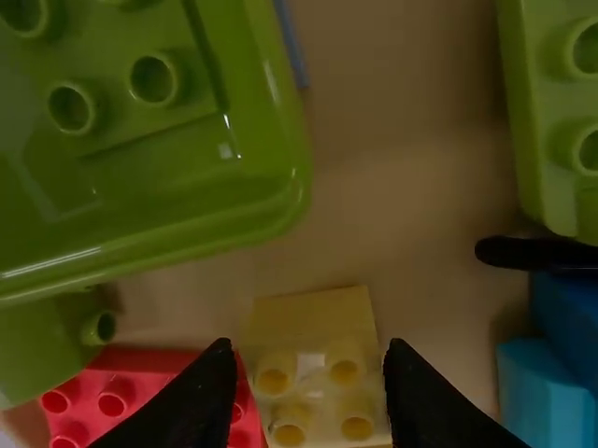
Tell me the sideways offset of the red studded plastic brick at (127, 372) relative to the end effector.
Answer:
left by 4.9 cm
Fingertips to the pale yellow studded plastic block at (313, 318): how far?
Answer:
approximately 1.5 cm
